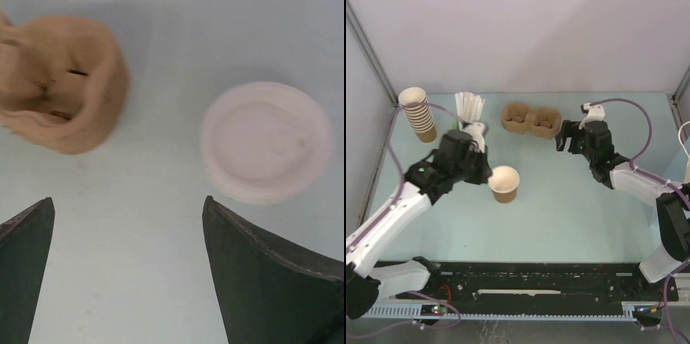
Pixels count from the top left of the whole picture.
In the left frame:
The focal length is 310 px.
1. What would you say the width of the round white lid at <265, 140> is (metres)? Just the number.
0.097
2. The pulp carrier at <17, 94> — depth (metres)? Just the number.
0.273
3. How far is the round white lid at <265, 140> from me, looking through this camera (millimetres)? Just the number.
242
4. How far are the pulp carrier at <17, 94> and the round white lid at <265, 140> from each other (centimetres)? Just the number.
21.3
